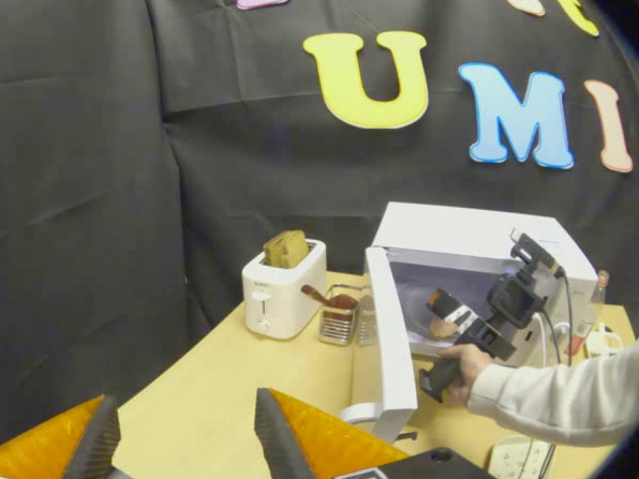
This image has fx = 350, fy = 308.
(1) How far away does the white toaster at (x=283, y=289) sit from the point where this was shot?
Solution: ~66.7 centimeters
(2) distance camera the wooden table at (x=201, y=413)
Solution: ~49.3 centimeters
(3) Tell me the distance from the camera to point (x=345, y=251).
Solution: ~109.8 centimeters
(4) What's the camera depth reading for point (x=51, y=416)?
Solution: ~57.8 centimeters
